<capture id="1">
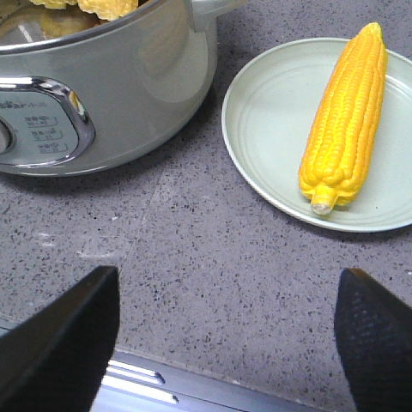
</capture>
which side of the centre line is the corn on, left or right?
right
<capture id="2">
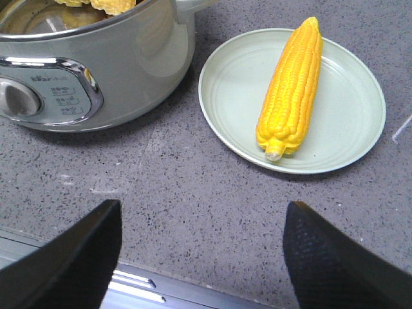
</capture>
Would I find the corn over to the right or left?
right
